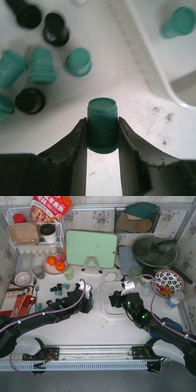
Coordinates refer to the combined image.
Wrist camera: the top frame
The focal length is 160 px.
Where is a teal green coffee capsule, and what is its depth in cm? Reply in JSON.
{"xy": [102, 118], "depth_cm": 12.7}
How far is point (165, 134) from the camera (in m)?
0.252
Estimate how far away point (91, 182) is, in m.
0.239
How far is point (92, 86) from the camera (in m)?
0.236
